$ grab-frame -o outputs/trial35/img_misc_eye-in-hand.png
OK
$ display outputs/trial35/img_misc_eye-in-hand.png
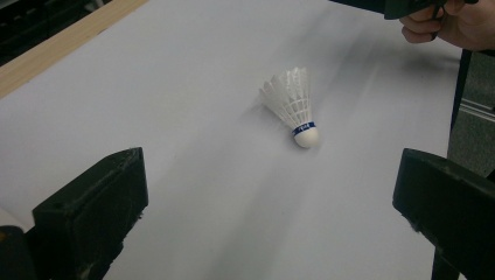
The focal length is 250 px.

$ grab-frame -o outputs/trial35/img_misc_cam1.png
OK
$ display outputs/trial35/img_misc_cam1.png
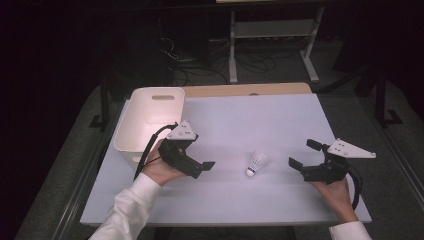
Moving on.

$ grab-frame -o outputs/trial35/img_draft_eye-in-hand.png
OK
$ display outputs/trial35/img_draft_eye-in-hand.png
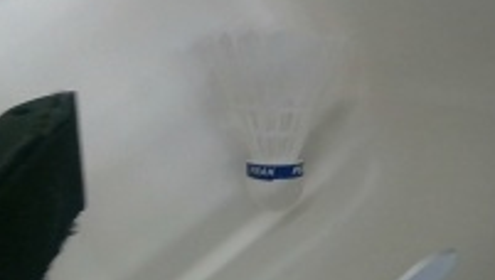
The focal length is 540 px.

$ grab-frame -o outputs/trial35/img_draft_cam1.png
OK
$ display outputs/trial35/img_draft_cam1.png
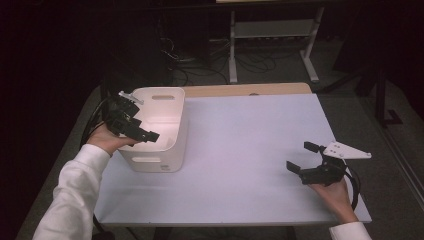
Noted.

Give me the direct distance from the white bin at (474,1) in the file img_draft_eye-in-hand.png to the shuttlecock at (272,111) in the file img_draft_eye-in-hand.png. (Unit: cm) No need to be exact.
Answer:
Roughly 11 cm in a straight line.
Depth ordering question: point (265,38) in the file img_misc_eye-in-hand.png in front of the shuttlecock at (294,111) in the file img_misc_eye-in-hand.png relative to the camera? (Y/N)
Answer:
N
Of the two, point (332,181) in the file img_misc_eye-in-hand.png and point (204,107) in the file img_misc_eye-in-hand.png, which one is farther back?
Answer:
Point (204,107) in the file img_misc_eye-in-hand.png lies farther out.
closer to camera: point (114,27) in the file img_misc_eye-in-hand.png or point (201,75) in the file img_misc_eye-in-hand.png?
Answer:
Looks like point (201,75) in the file img_misc_eye-in-hand.png.
